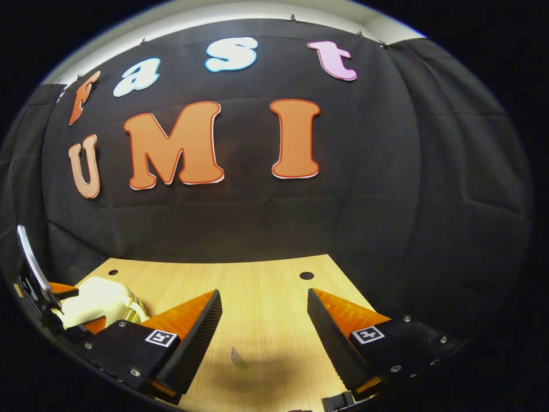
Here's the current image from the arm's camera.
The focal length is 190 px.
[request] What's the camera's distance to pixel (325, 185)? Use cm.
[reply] 63.8
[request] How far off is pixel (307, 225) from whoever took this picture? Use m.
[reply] 0.690
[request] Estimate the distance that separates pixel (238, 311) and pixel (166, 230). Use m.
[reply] 0.427
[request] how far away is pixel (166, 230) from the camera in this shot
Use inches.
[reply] 24.0
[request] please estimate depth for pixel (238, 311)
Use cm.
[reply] 43.6
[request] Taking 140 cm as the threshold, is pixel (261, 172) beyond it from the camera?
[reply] No
